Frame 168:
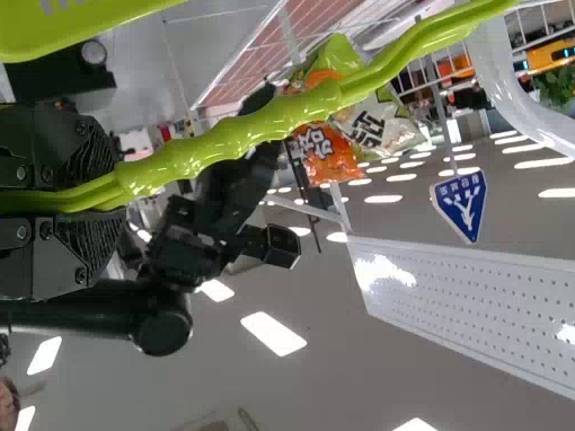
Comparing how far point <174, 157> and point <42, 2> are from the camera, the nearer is point <174, 157>.
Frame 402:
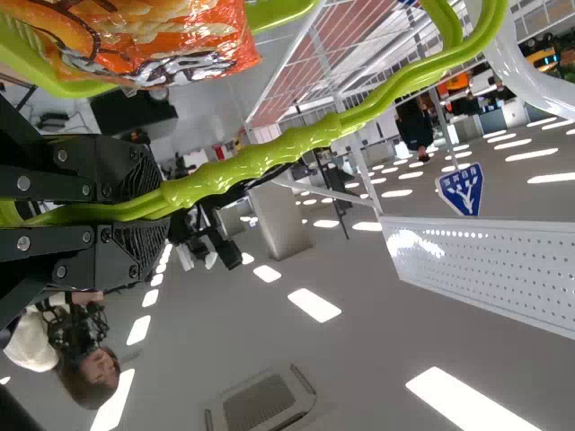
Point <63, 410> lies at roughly 365.7 cm from the camera.
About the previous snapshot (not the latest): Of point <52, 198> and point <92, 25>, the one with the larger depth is point <92, 25>.
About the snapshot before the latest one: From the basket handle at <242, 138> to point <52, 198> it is 7.1 cm.
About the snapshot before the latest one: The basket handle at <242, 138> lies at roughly 15.6 cm from the camera.
